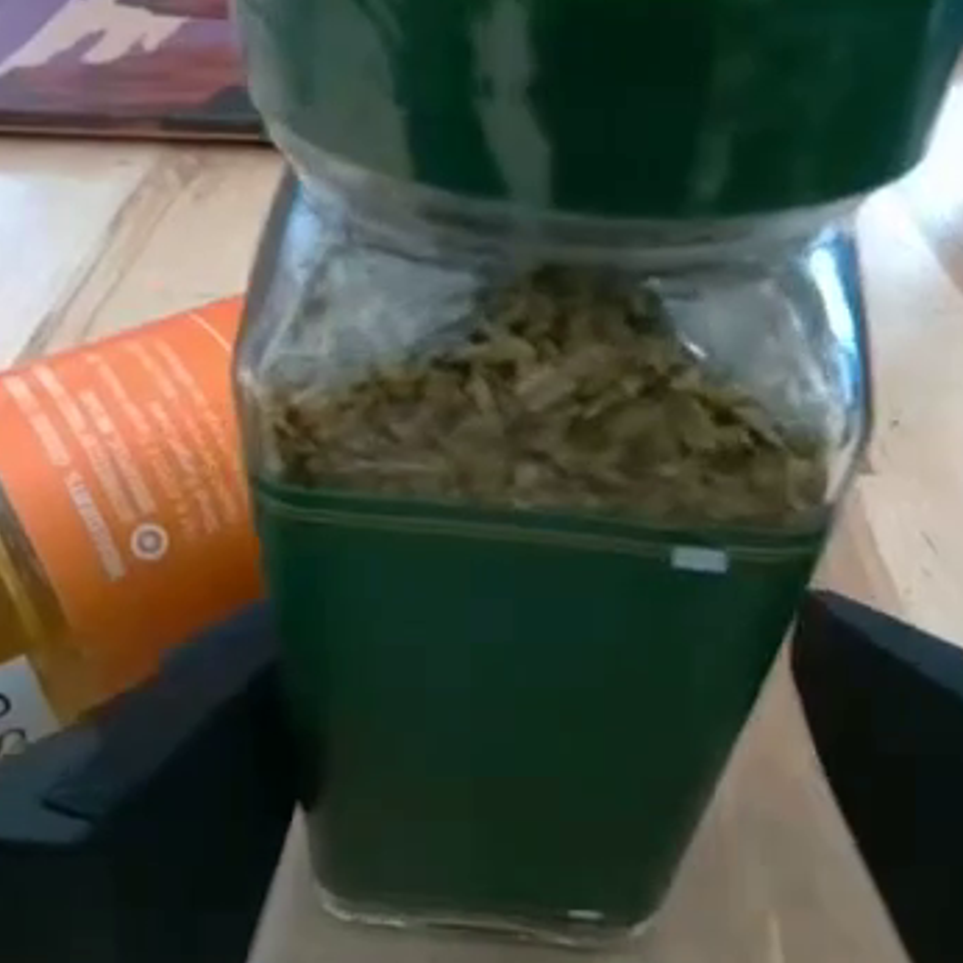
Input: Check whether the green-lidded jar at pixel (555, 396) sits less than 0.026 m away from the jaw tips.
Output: no
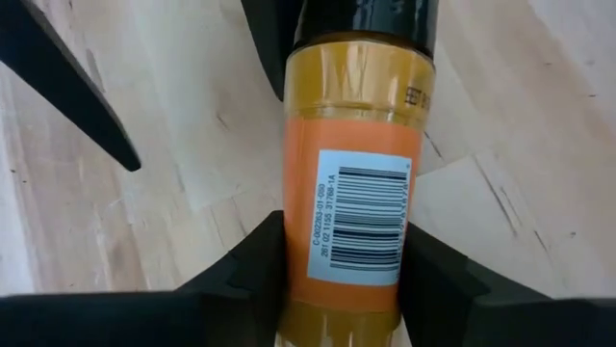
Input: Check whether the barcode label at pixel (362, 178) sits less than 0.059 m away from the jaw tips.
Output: yes
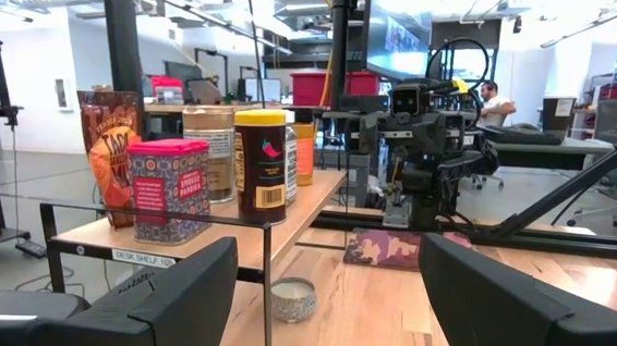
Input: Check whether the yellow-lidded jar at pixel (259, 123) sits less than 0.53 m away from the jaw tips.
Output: yes
